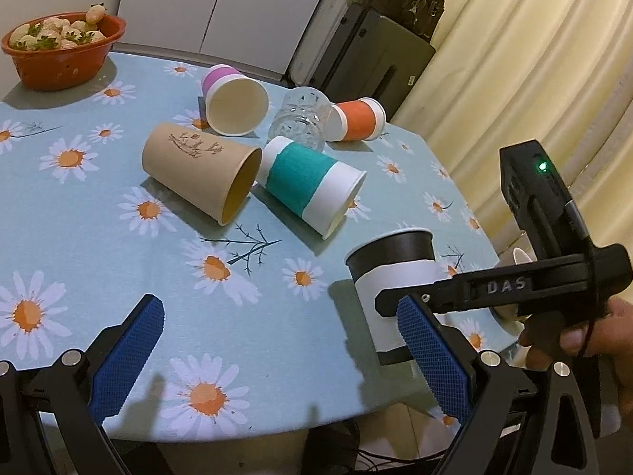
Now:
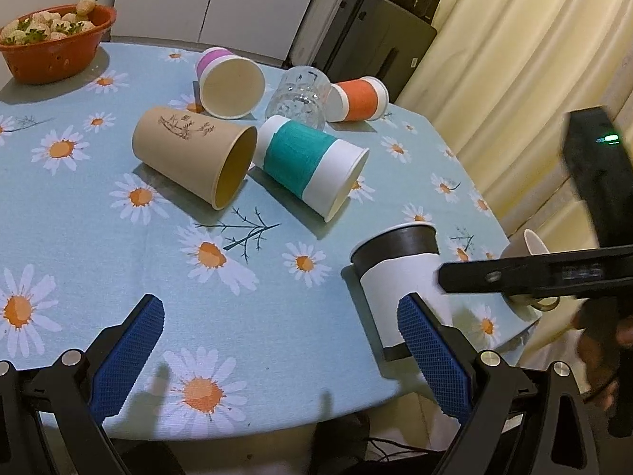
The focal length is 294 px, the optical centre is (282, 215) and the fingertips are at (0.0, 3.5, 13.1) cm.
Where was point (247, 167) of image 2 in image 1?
[251, 185]
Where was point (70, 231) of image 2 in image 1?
[80, 239]
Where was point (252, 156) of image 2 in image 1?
[256, 175]
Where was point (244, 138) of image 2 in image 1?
[250, 159]
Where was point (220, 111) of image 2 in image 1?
[224, 129]
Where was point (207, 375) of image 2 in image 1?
[211, 381]
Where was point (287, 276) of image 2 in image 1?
[286, 290]
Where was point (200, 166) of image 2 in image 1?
[207, 184]
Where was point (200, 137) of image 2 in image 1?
[208, 157]
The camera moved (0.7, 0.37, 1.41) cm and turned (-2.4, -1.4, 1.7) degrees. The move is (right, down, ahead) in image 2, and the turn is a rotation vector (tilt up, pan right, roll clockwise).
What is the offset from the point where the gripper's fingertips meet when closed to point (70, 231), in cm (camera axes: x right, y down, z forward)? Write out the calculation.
Same point in image 1: (80, 239)
Lens distortion: too large to triangulate
Estimated depth ≈ 17.5 cm
Right of the camera ≈ -15.5 cm
Down from the camera ≈ 1.1 cm
Offset = (right, down, depth) - fingertips = (-15.5, 1.1, 17.5) - (0.0, 3.5, 13.1) = (-15.5, -2.4, 4.4) cm
Would closing now pinch that exact spot? no
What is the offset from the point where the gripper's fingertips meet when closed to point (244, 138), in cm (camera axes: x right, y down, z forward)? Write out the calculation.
Same point in image 1: (250, 159)
Lens distortion: small
Corrected for the turn = (250, 159) rotated by (2.4, 1.4, -1.7) degrees = (255, 147)
Parallax in x = 255 - 244 = 11 px
Pixels from centre = 255 - 282 = -27 px
Depth = (focal length * move right - pixels from centre * move ahead) / parallax = (294 * 0.7 - (-27) * 1.41) / 11 = (205.8 - (-38.07)) / 11 = 243.87 / 11 = 22.2 cm
Right of the camera ≈ -3.0 cm
Down from the camera ≈ -6.0 cm
Offset = (right, down, depth) - fingertips = (-3.0, -6.0, 22.2) - (0.0, 3.5, 13.1) = (-3.0, -9.5, 9.1) cm
Would closing now pinch that exact spot? no
